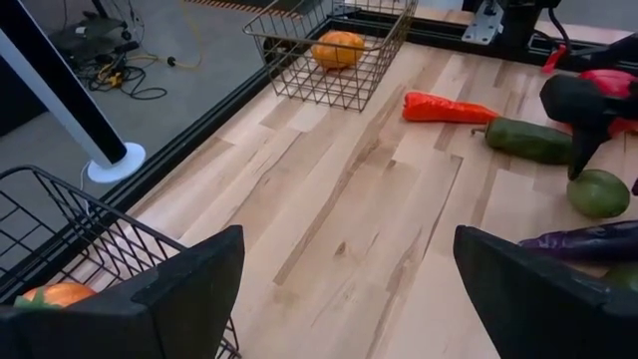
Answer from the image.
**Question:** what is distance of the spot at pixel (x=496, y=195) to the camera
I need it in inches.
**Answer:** 15.4 inches

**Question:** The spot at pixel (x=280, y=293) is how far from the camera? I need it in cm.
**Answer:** 33.2 centimeters

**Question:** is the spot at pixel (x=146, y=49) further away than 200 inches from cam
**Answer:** nope

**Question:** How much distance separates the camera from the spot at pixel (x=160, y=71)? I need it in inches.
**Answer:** 93.3 inches

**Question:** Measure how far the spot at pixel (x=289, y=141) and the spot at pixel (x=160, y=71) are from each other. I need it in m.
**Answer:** 2.331 meters

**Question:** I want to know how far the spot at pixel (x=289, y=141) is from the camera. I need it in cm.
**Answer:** 48.5 centimeters

